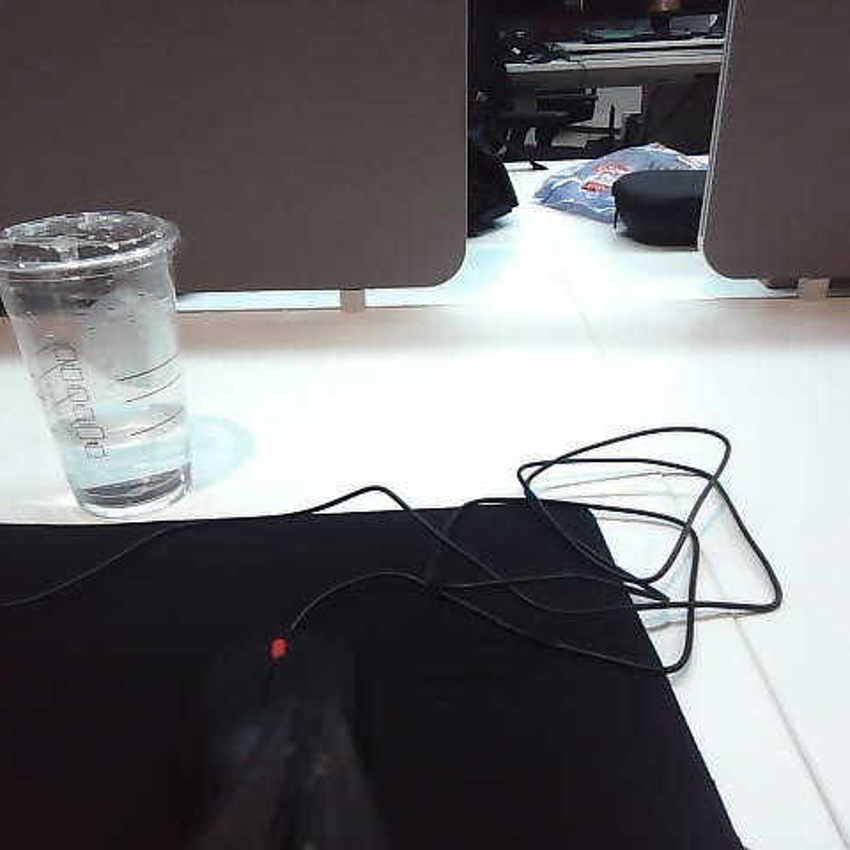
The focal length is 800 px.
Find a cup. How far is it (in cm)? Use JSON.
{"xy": [82, 278], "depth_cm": 36.4}
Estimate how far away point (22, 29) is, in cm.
60.0
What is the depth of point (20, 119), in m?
0.63
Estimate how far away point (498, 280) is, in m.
0.78
